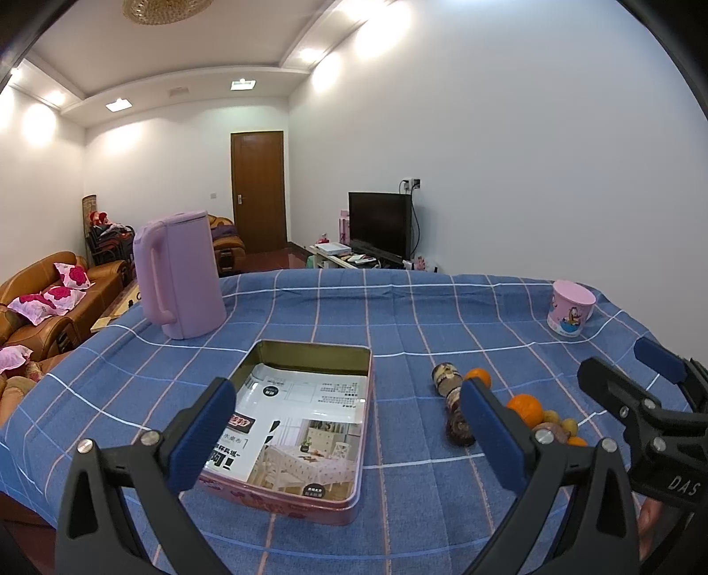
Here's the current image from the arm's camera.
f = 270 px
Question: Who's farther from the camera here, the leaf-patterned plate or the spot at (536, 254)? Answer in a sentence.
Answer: I don't see a leaf-patterned plate.

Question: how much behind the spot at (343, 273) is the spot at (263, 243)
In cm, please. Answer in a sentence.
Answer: The gap is 378.8 centimeters.

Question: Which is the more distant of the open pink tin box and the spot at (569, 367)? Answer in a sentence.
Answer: The spot at (569, 367) is deeper.

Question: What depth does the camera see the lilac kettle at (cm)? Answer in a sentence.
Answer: The camera is 38.5 centimeters from the lilac kettle.

